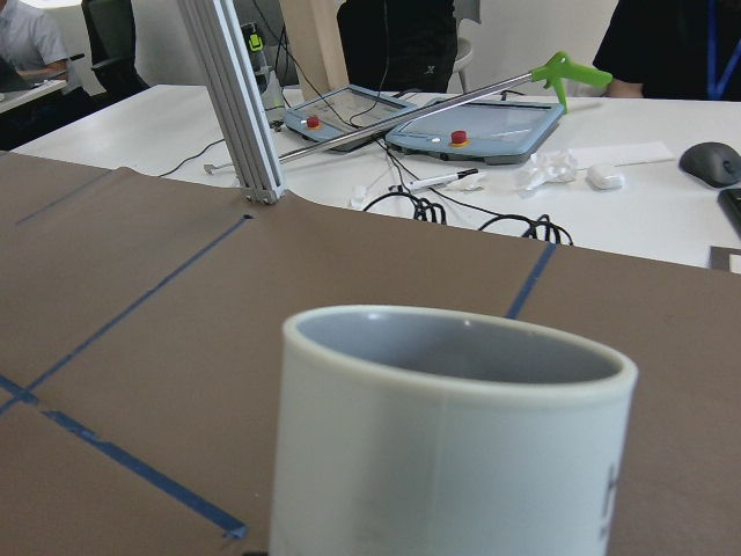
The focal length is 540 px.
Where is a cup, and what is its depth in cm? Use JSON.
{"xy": [444, 433], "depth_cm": 10.3}
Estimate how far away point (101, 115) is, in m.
1.70
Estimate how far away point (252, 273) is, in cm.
63.0
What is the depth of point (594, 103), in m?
1.10
